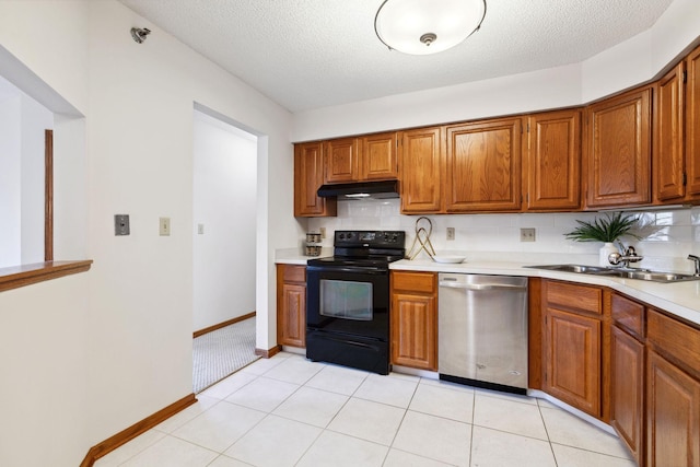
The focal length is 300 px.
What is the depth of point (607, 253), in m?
2.207
